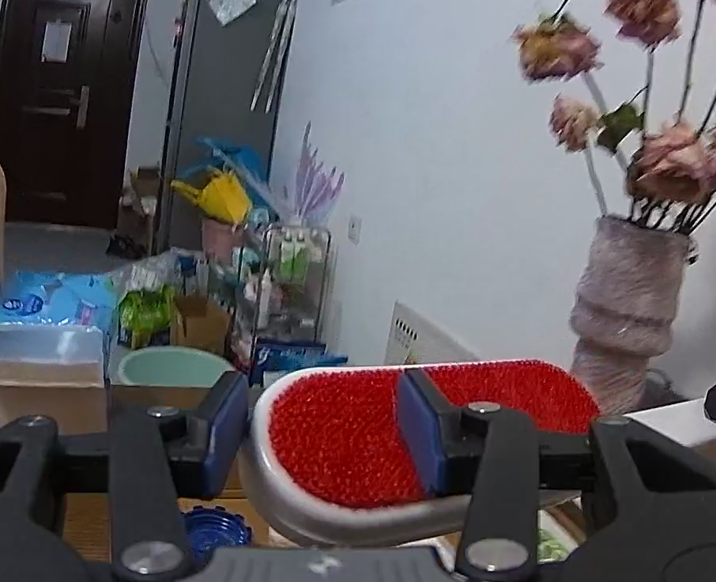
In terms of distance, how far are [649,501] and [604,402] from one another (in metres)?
0.651

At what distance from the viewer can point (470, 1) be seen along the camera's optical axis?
1.336m

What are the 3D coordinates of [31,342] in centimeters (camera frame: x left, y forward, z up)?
(24.4, 39.5, -4.3)

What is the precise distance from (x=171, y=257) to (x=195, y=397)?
2.240 meters

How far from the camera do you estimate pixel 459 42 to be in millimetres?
1389

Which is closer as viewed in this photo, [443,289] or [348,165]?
[443,289]

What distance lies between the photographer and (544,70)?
0.427m

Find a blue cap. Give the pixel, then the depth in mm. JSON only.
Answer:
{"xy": [216, 527], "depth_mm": 363}

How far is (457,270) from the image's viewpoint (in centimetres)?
139.8

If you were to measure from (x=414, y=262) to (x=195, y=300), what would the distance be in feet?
3.946

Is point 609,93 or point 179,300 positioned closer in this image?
point 609,93

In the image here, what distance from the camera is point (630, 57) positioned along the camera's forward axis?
0.878 metres

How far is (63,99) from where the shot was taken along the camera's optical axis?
12.849 feet

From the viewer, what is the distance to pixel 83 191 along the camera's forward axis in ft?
13.767

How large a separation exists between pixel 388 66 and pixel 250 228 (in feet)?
2.819

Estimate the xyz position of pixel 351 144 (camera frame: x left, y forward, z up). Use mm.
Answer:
(22, 2031, 513)

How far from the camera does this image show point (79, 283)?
473mm

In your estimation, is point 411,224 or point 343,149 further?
point 343,149
